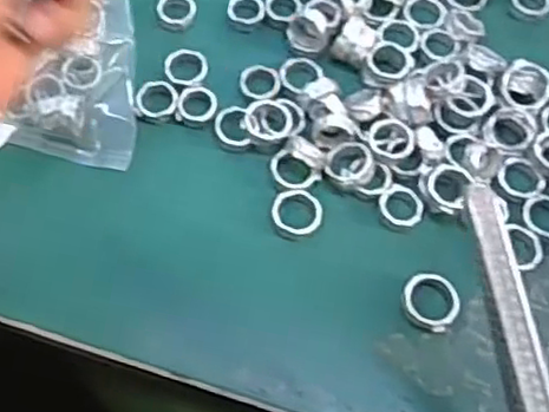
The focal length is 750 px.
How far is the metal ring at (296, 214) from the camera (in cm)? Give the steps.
Opposite edges: (269, 214), (323, 214)
Real size ≈ 2.6 cm
Apparent size = 323 - 269 = 54 px
Depth = focal length · real size / apparent size = 750 · 2.6 / 54 = 36.1 cm
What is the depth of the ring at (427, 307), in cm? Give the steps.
Opposite edges: (431, 272), (431, 334)
Real size ≈ 2.8 cm
Apparent size = 334 - 272 = 62 px
Depth = focal length · real size / apparent size = 750 · 2.8 / 62 = 33.9 cm
